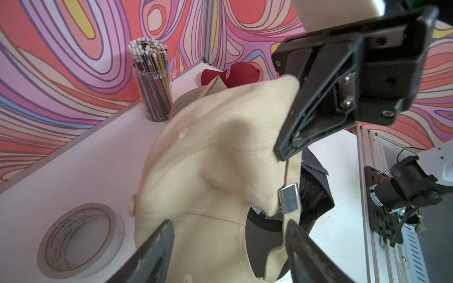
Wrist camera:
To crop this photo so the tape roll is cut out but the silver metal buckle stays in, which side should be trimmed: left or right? Left
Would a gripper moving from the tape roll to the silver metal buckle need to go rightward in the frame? Yes
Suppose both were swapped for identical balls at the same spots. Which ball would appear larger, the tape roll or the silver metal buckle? The silver metal buckle
